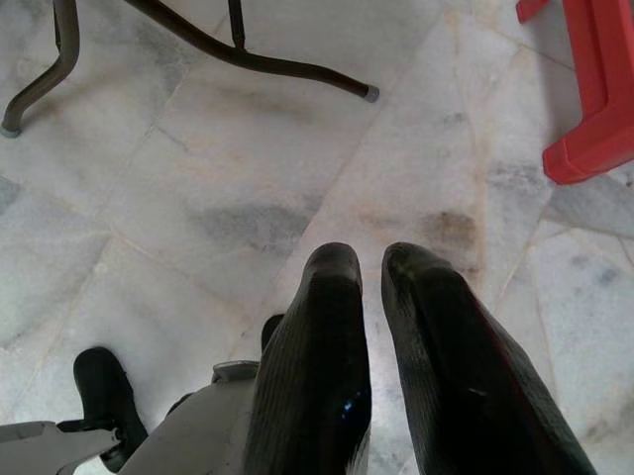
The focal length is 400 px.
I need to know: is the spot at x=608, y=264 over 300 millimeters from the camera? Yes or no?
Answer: yes
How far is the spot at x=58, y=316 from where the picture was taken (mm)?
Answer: 654 millimeters
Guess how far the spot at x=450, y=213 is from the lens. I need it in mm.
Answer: 678 millimeters
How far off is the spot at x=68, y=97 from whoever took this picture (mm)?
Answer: 708 millimeters
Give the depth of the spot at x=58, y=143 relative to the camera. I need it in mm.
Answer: 696 millimeters
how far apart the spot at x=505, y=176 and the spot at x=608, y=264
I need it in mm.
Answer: 227 millimeters
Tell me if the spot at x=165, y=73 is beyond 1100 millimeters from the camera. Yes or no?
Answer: no
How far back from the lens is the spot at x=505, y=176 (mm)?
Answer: 685 millimeters
